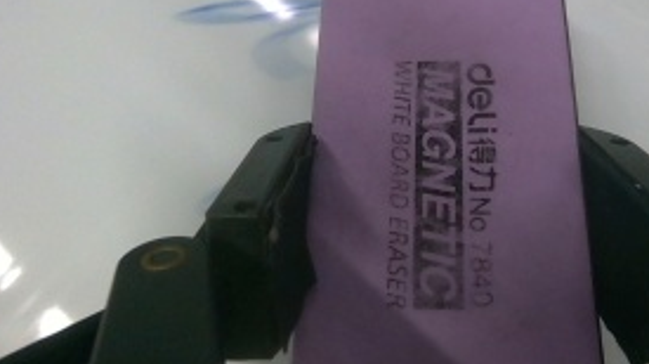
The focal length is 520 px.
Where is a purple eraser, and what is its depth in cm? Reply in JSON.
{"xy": [447, 334], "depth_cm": 7.7}
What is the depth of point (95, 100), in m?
0.13
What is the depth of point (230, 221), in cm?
6.6
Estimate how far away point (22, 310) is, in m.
0.12
